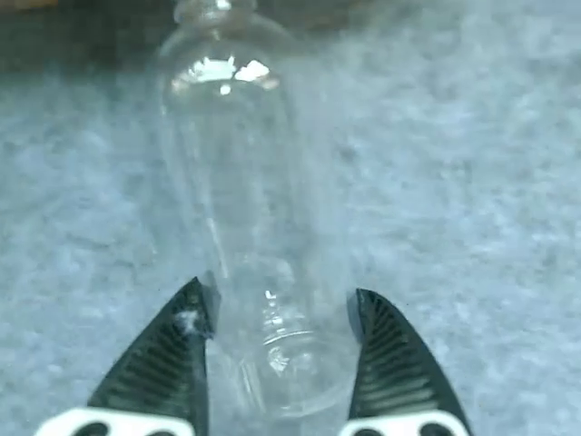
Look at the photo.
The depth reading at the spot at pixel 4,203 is 12.2 cm.
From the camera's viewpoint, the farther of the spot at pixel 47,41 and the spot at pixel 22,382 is the spot at pixel 22,382.
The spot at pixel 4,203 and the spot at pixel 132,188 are 3.8 cm apart.
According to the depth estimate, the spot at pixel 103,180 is 12.2 cm from the camera.
